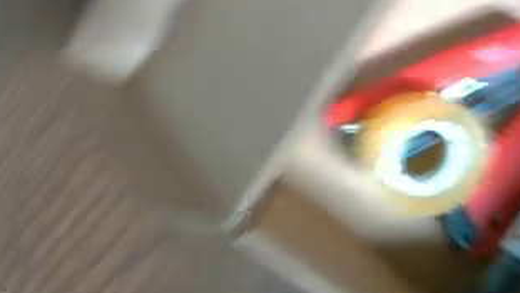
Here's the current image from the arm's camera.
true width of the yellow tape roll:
5.9 centimeters
